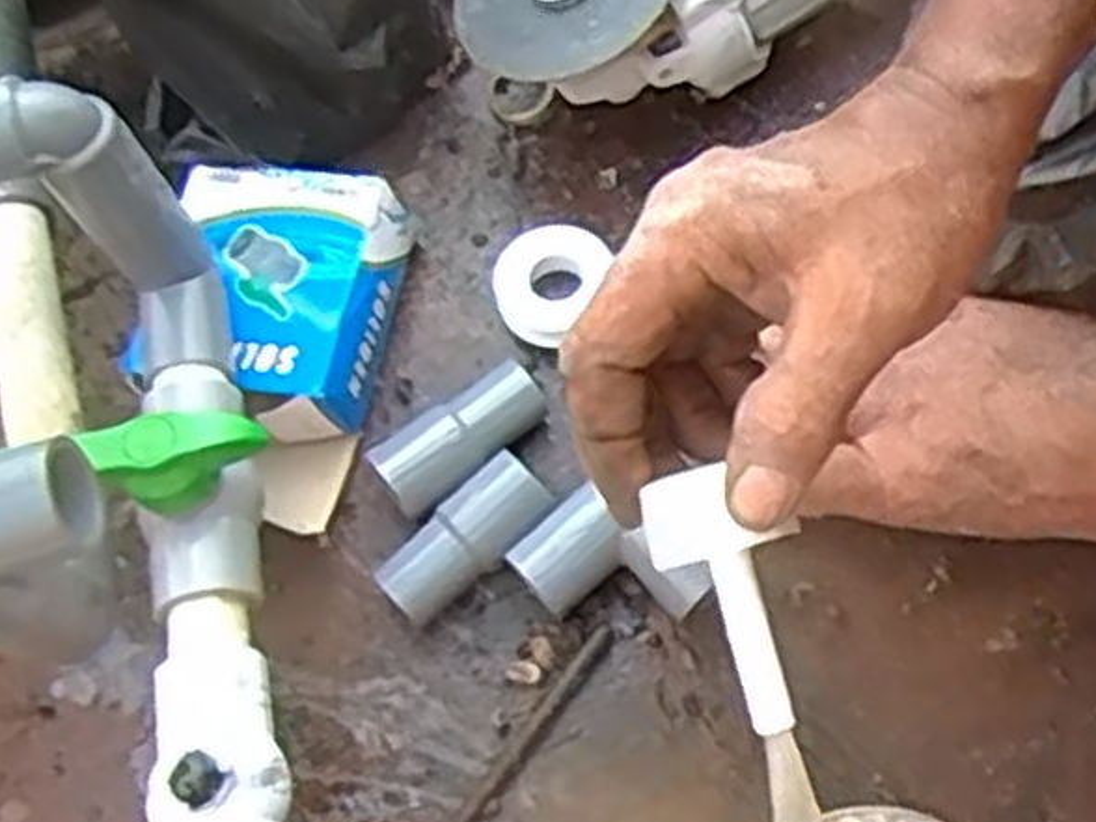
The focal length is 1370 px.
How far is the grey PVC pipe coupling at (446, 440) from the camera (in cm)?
56.1
